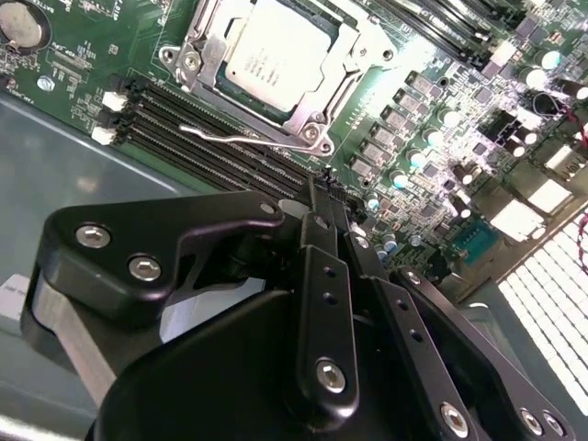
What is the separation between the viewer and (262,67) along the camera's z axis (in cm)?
17.6

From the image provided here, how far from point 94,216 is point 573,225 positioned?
0.676 feet

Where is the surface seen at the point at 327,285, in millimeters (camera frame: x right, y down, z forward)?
(8, 16, 88)

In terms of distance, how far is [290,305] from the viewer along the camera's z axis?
8.5 cm

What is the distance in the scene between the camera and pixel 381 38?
173 millimetres

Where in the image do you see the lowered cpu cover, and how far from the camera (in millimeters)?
(292, 118), 189 millimeters

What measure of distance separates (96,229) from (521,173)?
0.681 feet

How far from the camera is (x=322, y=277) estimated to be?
9.0 centimetres

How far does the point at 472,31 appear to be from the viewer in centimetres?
16.8

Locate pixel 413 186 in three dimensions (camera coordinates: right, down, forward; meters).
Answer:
(0.071, -0.019, 0.213)

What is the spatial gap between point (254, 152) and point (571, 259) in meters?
0.168

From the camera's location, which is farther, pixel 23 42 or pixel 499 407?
pixel 23 42

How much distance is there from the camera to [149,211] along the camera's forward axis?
86 millimetres

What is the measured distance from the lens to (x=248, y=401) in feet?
0.199

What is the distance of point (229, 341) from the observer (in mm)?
70

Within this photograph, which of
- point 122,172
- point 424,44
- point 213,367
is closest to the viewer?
point 213,367

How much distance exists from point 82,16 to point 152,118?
56mm

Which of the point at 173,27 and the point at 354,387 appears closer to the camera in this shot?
the point at 354,387
